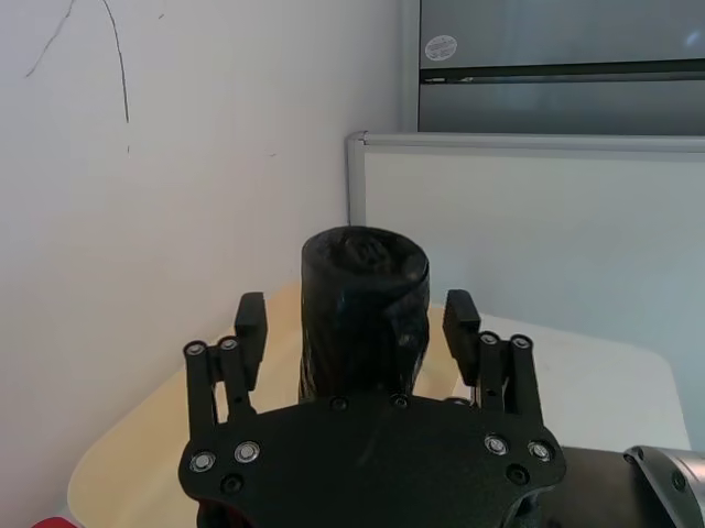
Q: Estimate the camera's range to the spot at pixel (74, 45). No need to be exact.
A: Looks like 14 inches.
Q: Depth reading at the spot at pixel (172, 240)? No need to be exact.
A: About 19 inches.
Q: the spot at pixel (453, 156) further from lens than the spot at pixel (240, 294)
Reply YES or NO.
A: YES
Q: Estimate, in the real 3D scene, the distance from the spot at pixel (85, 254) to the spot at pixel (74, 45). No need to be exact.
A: That's roughly 7 inches.
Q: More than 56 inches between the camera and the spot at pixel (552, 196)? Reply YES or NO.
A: NO
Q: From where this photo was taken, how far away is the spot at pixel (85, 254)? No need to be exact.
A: Estimated at 15 inches.
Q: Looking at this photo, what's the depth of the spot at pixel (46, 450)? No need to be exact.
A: Somewhere near 15 inches.
